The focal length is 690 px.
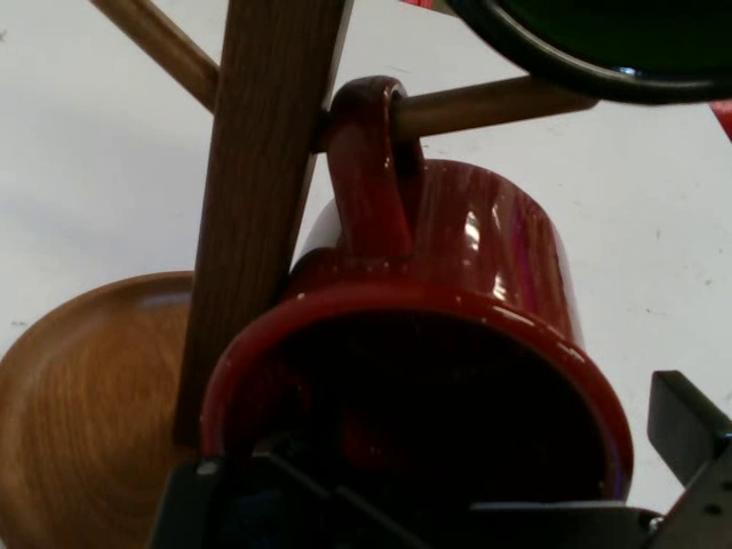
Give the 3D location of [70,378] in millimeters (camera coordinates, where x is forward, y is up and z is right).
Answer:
(248, -37, -105)

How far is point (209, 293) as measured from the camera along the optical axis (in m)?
0.191

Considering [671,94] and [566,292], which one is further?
[566,292]

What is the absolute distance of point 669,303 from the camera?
40.1 centimetres

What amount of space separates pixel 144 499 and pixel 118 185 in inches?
7.49

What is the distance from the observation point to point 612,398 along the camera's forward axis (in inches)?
5.67

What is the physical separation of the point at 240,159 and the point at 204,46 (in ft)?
1.264

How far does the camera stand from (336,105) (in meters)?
0.160

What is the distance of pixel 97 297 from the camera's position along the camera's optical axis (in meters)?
0.274

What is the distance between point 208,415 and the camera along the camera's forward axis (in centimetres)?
17.0

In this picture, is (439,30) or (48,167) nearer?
(48,167)

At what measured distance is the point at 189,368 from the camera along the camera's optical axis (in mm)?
213

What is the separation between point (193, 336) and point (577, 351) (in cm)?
11.2

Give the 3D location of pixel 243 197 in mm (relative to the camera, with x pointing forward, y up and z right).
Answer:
(169, 19, -30)

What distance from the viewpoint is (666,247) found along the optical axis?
0.449 meters

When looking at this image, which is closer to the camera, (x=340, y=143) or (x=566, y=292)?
(x=340, y=143)

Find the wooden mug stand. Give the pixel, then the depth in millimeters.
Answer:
[270, 172], 164 millimeters

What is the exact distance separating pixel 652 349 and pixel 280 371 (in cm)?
24.4
